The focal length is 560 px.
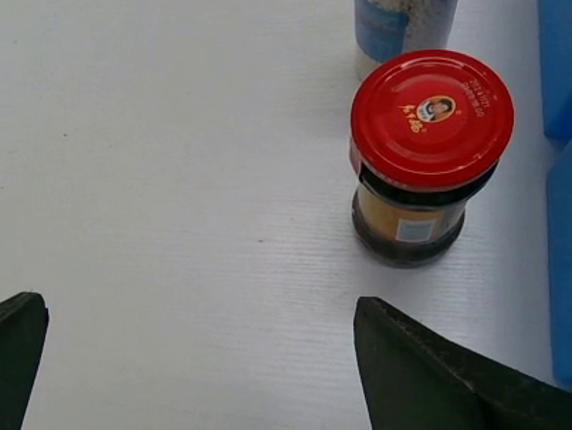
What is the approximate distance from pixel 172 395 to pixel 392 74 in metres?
0.23

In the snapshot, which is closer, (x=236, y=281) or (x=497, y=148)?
(x=497, y=148)

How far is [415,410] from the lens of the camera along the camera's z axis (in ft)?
0.34

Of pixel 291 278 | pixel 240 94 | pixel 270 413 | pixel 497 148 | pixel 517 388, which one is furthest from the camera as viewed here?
pixel 240 94

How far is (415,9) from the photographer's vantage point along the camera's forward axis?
31.9cm

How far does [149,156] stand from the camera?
41.0cm

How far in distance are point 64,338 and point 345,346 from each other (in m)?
0.19

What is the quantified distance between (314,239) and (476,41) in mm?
180

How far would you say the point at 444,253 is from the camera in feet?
1.18

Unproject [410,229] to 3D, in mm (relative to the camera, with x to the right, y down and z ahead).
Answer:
(64, 8, 299)

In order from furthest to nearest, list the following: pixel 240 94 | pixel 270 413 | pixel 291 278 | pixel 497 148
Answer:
pixel 240 94 → pixel 291 278 → pixel 270 413 → pixel 497 148

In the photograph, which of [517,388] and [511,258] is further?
[511,258]

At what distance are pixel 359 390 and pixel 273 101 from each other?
210 millimetres

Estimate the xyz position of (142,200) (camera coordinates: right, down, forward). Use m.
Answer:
(-0.104, -0.010, 0.398)

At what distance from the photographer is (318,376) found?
342 mm

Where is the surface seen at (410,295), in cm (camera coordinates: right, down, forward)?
(7.6, 5.0, 35.3)

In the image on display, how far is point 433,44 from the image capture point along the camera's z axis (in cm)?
35.7

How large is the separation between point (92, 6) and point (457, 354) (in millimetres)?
461

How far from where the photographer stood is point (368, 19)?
0.34m

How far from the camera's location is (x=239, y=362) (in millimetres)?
350

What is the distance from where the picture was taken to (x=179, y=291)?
37.1cm

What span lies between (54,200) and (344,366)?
0.24 meters

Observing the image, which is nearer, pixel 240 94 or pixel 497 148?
pixel 497 148
